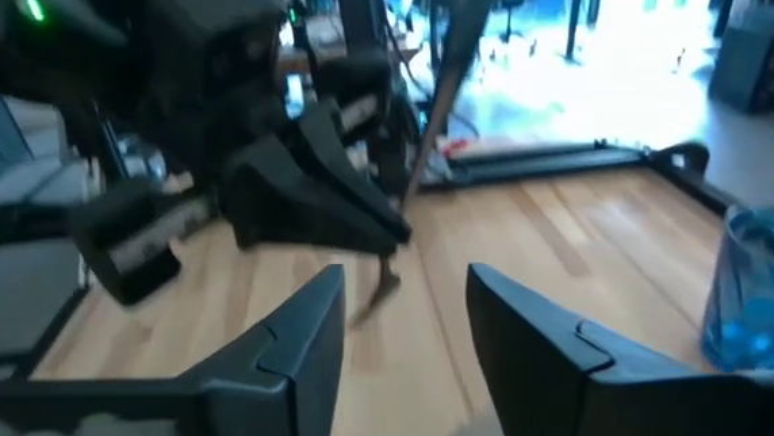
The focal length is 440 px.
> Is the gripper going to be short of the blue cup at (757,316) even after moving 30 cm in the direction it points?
no
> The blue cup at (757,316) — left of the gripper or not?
no
